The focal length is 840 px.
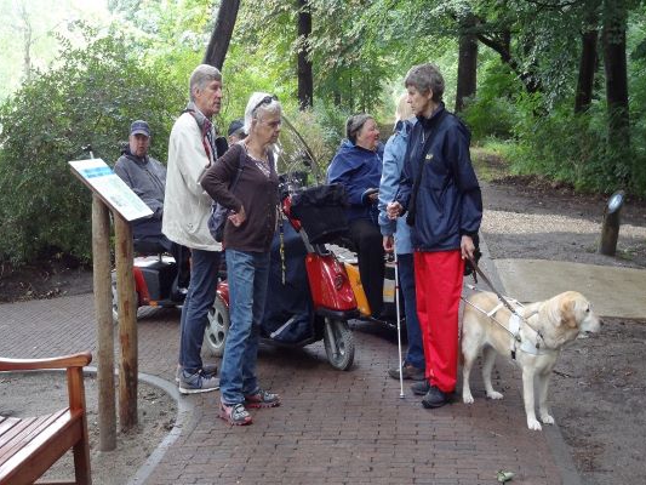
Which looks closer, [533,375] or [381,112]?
[533,375]

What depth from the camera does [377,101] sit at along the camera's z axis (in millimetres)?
38111

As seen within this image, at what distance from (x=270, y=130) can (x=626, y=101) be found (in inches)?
557

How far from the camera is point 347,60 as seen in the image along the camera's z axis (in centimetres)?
2735

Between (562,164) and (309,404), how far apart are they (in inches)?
573

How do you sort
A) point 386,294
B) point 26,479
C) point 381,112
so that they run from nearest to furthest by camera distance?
point 26,479 → point 386,294 → point 381,112

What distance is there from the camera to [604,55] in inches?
708

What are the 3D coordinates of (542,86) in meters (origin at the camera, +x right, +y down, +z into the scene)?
(5.30, -3.76, 20.24)

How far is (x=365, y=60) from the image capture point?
30417 millimetres

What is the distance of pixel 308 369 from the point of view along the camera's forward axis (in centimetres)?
675

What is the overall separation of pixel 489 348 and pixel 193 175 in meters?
2.41

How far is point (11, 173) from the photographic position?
10.9m

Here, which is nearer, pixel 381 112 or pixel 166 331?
pixel 166 331

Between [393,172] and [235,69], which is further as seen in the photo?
[235,69]

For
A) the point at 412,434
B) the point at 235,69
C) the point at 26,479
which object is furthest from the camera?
the point at 235,69

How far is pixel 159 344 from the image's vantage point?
7.79 meters

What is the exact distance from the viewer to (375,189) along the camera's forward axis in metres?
7.05

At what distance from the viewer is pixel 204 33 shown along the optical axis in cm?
2858

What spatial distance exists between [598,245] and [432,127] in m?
6.68

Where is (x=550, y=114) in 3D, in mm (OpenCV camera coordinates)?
(5395, -3028, 19833)

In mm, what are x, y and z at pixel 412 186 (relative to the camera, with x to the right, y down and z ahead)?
(616, -387, 5742)

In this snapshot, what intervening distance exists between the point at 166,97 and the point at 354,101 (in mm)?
25363

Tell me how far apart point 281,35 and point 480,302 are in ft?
78.7
